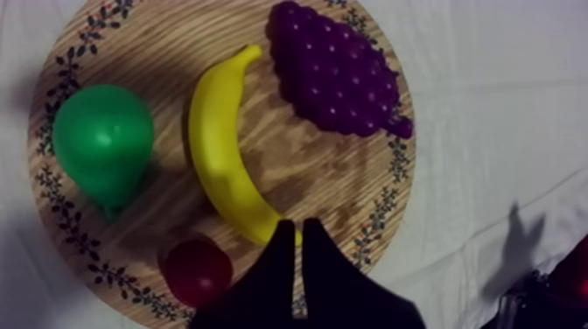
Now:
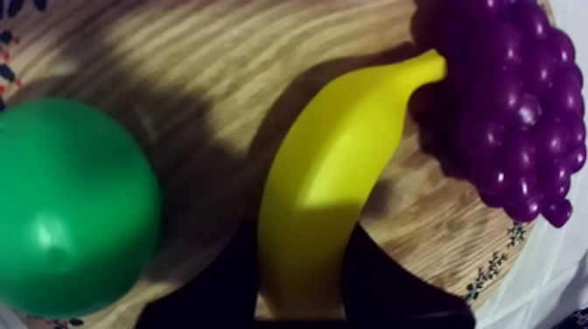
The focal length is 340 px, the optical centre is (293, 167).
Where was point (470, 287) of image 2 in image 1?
[372, 217]
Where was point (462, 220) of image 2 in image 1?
[344, 162]
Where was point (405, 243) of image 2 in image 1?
[304, 178]
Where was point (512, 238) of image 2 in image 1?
[395, 175]
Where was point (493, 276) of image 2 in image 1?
[391, 208]
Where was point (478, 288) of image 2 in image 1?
[381, 218]
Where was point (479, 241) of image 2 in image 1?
[365, 177]
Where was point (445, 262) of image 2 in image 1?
[343, 196]
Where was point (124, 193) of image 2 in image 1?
[139, 113]
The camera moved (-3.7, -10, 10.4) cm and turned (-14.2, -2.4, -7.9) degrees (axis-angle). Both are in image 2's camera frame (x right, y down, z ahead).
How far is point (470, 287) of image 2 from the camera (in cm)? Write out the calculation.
Match in image 1: (372, 217)
Lens distortion: too large to triangulate
Depth by eye ≈ 19.6 cm
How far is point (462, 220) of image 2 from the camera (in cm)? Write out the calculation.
Match in image 1: (344, 162)
Lens distortion: too large to triangulate
Depth by eye ≈ 17.7 cm
